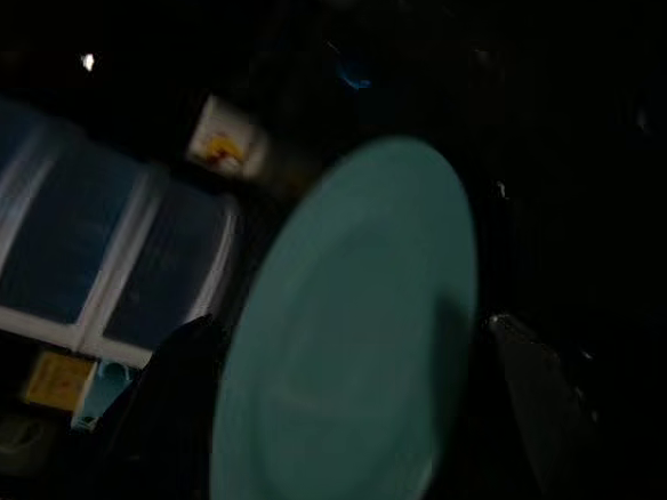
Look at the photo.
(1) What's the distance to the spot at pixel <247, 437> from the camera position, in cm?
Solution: 26.3
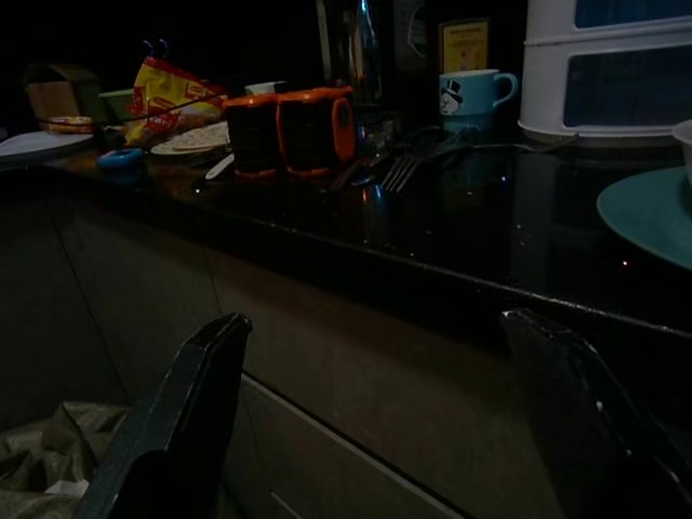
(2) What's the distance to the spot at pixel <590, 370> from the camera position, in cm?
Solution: 7.7
